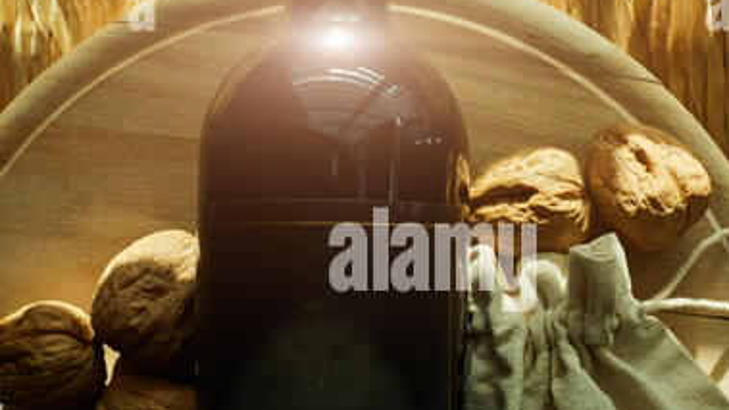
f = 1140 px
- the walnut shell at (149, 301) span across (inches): 1.2
